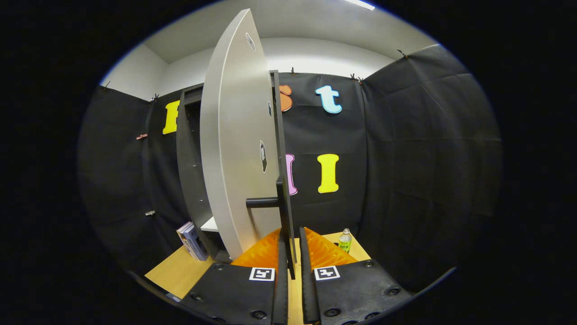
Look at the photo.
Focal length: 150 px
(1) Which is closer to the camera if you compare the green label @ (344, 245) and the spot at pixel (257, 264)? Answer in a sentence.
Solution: Of the spot at pixel (257, 264) and the green label @ (344, 245), the one nearer the lens is the spot at pixel (257, 264).
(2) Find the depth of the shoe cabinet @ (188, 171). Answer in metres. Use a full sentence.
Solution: The distance from the camera to the shoe cabinet @ (188, 171) comes out to 0.443 m.
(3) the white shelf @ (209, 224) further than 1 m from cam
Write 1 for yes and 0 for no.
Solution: 0
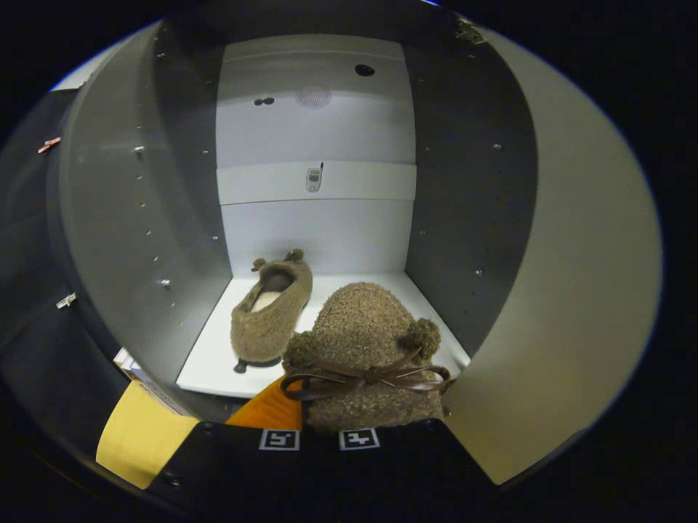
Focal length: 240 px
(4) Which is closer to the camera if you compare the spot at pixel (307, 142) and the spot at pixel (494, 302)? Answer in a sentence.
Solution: Of the spot at pixel (494, 302) and the spot at pixel (307, 142), the one nearer the lens is the spot at pixel (494, 302).
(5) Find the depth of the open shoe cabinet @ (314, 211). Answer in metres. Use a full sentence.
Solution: The distance from the camera to the open shoe cabinet @ (314, 211) comes out to 0.387 m.
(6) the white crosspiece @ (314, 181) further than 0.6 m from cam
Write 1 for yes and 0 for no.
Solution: 0
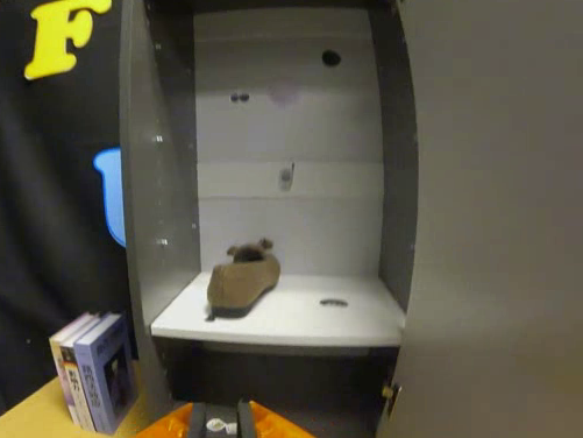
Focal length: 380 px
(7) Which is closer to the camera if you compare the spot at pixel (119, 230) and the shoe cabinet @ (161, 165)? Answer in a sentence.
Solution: Of the shoe cabinet @ (161, 165) and the spot at pixel (119, 230), the one nearer the lens is the shoe cabinet @ (161, 165).
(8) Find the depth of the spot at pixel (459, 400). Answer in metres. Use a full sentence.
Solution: The distance from the camera to the spot at pixel (459, 400) comes out to 0.255 m.
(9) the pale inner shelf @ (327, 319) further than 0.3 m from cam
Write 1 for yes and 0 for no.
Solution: 1
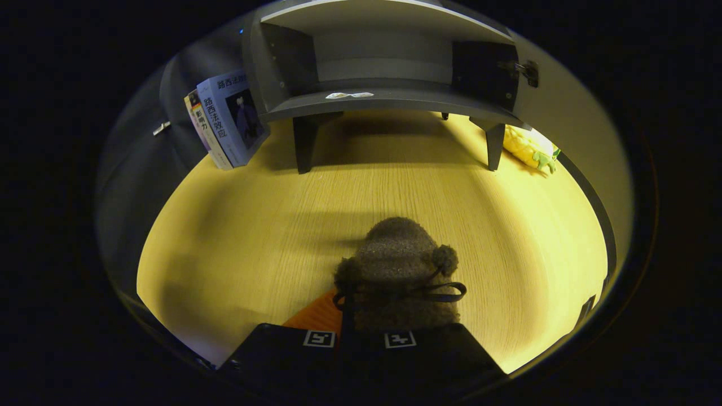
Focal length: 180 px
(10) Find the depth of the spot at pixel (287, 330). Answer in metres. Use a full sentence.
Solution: The distance from the camera to the spot at pixel (287, 330) comes out to 0.065 m.
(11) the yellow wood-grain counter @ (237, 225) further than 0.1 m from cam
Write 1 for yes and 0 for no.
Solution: 1
